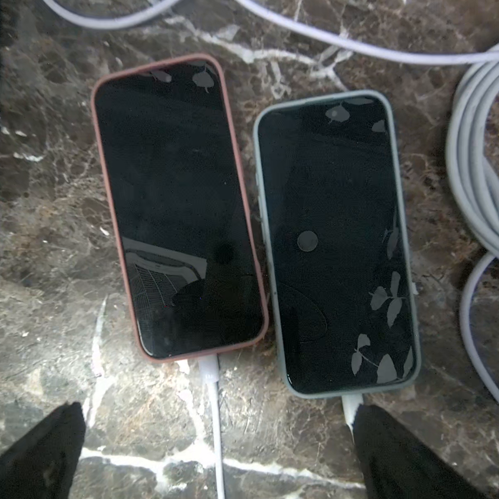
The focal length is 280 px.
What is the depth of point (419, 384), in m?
0.160
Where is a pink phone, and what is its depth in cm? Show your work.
Pixel: (179, 206)
Edges: (112, 221), (246, 195)
Span in the image = sqrt((246 - 112)^2 + (221 - 195)^2) = 136 px
Physical span ≈ 7.4 cm
Distance from the camera = focal length * physical span / span in the image = 280 * 7.4 / 136 = 15.2 cm
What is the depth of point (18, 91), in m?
0.161
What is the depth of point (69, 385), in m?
0.162
